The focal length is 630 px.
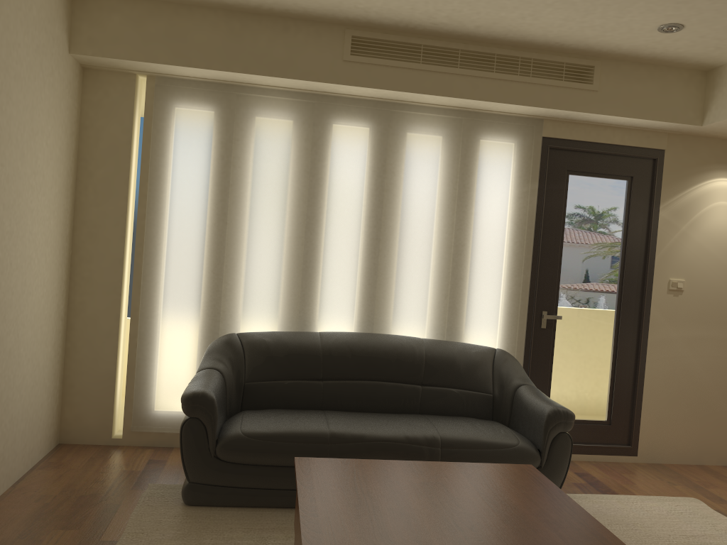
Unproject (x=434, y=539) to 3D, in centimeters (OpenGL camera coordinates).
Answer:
(25, -95, -223)

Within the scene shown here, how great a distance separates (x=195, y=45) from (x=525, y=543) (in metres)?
3.50

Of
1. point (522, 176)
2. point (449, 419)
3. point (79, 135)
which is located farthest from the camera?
point (522, 176)

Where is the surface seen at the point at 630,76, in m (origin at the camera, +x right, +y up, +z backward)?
(1.92, 1.41, -4.52)

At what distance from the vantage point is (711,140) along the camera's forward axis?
4952 millimetres

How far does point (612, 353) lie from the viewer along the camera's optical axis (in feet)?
16.2

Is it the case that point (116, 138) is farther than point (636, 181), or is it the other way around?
point (636, 181)

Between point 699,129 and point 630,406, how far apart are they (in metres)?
2.18

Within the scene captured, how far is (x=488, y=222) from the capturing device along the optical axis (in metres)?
4.71

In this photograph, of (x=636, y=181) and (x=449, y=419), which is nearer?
(x=449, y=419)

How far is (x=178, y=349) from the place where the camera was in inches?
175

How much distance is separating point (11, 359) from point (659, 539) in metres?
3.74

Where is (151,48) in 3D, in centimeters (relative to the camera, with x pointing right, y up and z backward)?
(-137, 145, -407)

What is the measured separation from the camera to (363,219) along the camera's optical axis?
458cm

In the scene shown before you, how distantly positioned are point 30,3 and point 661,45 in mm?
3827

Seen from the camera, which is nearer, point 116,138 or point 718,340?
point 116,138

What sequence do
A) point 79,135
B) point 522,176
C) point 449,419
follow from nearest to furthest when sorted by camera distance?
point 449,419, point 79,135, point 522,176

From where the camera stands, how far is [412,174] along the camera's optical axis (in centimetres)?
462

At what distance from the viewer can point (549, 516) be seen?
8.27ft

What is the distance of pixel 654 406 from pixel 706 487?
69 cm

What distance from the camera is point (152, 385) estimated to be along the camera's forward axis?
174 inches

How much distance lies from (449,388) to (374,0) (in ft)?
8.29

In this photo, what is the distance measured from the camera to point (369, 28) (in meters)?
4.25
